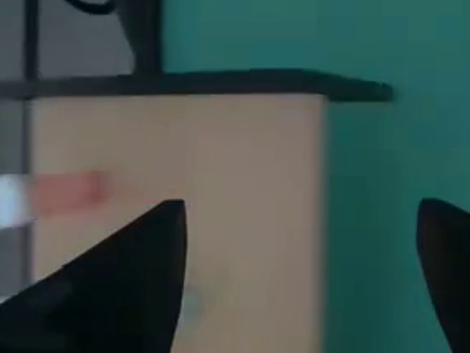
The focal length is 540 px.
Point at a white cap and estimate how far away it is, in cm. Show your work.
Pixel: (5, 209)
Opposite edges: (0, 176), (8, 227)
Span in the image = √((8 − 0)² + (227 − 176)²) = 52 px
Physical span ≈ 2.5 cm
Depth = focal length × physical span / span in the image = 540 × 2.5 / 52 = 26.0 cm
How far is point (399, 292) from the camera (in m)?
0.377
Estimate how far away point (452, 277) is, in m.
0.090
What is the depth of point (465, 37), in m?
0.356
